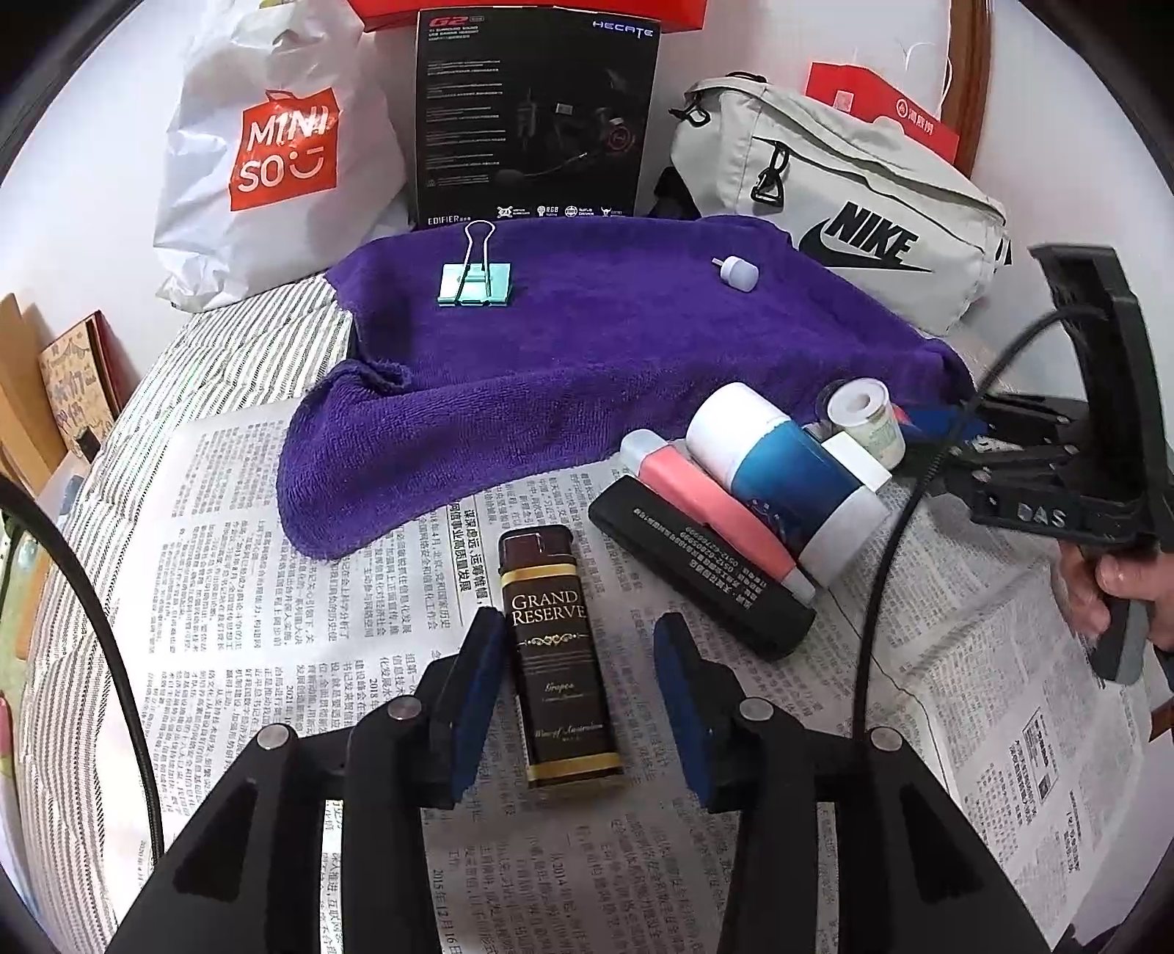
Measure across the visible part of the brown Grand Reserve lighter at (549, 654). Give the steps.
True size ≈ 2.1 cm
Edges: (512, 660), (595, 647)
Apparent size = √((595 - 512)² + (660 - 647)²) = 84 px
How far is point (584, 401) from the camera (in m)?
0.15
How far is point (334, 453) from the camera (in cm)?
12.4
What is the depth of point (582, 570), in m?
0.14
